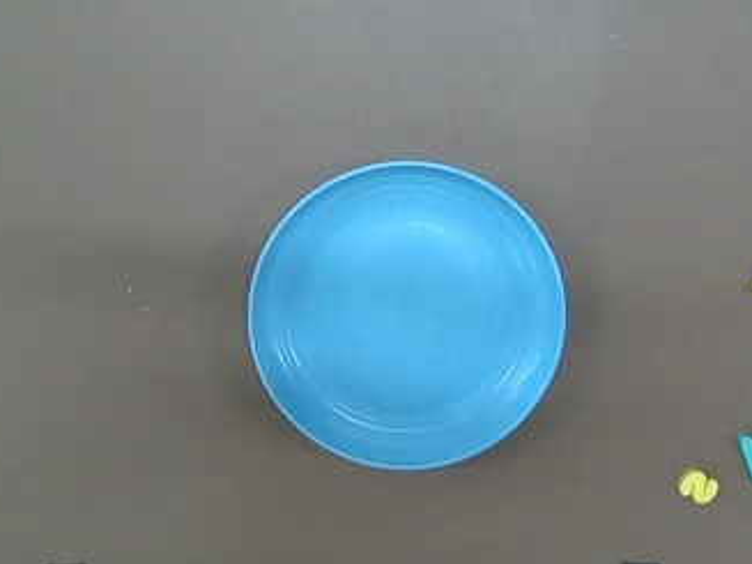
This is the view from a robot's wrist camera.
is the blue plate thinner than 500 millimeters across
Return a boolean. true
At what distance from the camera does the blue plate appear (millimetres)? Tell me briefly. Maybe 575 millimeters.
